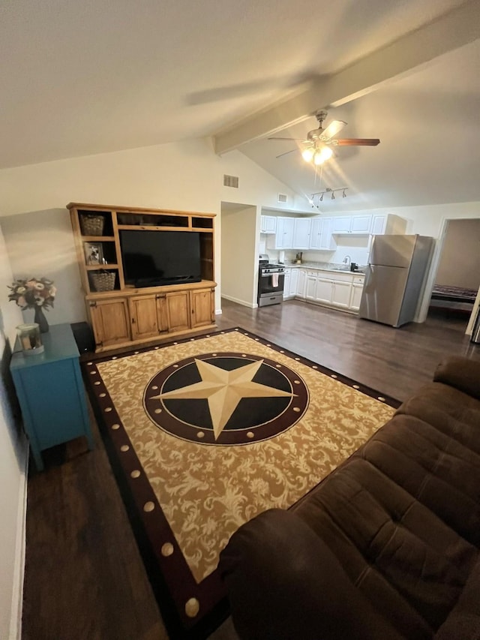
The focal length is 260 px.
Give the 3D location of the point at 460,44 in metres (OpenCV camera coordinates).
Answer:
(1.56, -1.95, 1.85)

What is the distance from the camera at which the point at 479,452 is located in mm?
1382

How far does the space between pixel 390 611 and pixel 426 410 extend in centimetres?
117

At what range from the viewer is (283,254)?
6.93 metres

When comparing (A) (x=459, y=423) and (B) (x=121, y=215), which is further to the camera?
(B) (x=121, y=215)

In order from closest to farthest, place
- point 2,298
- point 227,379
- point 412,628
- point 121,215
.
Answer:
1. point 412,628
2. point 2,298
3. point 227,379
4. point 121,215

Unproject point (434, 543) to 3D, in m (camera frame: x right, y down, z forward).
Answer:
(0.73, 0.84, 0.98)

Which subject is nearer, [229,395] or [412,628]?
[412,628]

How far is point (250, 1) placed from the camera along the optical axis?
1.28 metres

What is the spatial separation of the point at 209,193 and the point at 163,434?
3.99 meters

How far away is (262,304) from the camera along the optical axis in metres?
5.86

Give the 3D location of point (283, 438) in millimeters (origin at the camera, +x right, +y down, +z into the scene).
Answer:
(347, 953, 2096)

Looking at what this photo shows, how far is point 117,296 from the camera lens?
348 centimetres

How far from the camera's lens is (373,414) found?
238 cm

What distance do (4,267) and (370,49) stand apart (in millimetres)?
3863

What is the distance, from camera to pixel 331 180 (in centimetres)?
504

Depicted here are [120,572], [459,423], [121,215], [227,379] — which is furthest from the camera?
[121,215]

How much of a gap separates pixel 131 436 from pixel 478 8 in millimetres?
3909

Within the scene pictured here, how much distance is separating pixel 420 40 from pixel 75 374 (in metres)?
3.56

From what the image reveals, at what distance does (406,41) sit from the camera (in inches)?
81.4

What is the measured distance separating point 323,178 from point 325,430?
4.70 metres

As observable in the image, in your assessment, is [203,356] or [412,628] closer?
[412,628]

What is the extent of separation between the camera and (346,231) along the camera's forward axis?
586 cm
